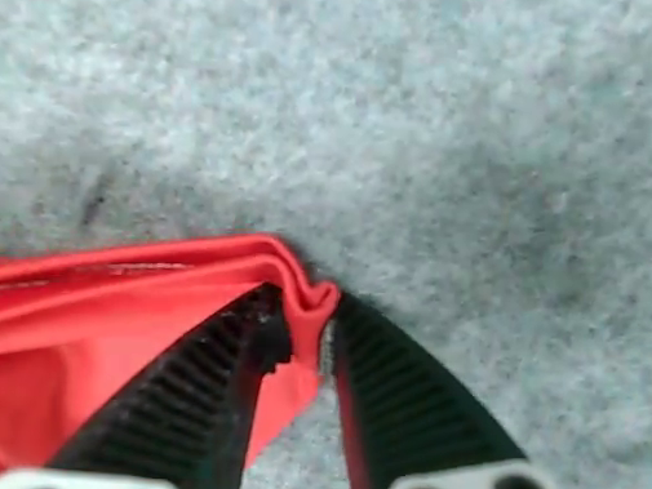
Give the depth of the spot at pixel <98, 269> relative to the camera. A rough figure will do.
=> 111 millimeters.
how far between the spot at pixel <114, 363> and the spot at pixel <106, 208>
A rough figure will do.
=> 34 millimeters.
how far is it the spot at pixel <256, 47> to the spot at pixel <644, 250>
A rough figure will do.
=> 78 millimeters.
If I'm looking through this camera, how far away is the spot at pixel <644, 250>? A rough figure will do.
=> 108 millimeters.
Nearer to camera: the spot at pixel <256, 47>, or the spot at pixel <114, 363>?
=> The spot at pixel <256, 47>.
Let me know the depth of the spot at pixel <156, 99>. A rough figure will do.
=> 97 millimeters.
